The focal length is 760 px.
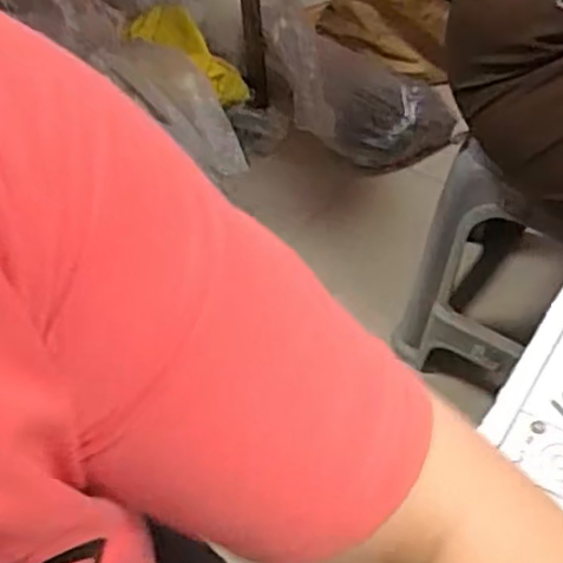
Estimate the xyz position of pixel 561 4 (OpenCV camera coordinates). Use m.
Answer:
(0.294, -0.290, 0.781)

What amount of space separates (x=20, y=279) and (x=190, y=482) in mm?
76

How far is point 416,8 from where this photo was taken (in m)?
1.796

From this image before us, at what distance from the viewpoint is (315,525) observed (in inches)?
8.83

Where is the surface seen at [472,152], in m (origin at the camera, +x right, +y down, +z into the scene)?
(0.268, -0.179, 1.043)

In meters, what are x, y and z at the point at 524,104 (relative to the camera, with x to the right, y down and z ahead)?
(0.270, -0.196, 0.825)

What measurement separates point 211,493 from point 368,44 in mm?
1928

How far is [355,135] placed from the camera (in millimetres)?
1705

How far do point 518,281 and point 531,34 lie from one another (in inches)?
30.75

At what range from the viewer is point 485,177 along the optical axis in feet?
3.412

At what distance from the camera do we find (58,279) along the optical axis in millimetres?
181

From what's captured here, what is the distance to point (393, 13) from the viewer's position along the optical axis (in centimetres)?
186.7

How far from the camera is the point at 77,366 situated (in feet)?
0.628

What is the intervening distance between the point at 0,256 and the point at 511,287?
1.434 m

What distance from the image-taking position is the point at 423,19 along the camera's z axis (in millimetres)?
1816

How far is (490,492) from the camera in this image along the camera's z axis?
248 mm
